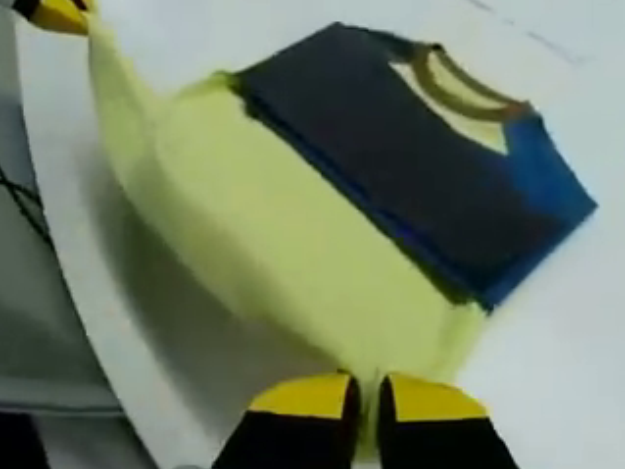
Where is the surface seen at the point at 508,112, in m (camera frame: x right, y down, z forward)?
(0.184, -0.112, 0.348)

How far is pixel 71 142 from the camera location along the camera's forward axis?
38.2 centimetres

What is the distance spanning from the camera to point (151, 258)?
1.013 ft

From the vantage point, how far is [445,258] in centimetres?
28.0

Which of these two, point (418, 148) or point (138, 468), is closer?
point (138, 468)

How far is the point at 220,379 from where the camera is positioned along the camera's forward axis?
26.0 centimetres

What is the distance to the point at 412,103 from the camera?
359 mm

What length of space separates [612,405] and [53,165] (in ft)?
1.742

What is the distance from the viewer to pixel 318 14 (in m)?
0.457

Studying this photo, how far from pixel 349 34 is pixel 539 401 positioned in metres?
0.400

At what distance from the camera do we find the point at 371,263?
288 mm

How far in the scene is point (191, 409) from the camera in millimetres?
252

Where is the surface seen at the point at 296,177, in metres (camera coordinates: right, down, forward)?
(-0.012, -0.044, 0.327)

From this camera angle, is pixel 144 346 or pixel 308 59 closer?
pixel 144 346

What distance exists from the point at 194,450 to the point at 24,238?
227 mm

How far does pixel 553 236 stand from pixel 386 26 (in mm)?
310

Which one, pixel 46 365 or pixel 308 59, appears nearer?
pixel 46 365

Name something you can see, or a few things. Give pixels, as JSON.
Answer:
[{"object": "yellow cloth", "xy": [240, 216]}]
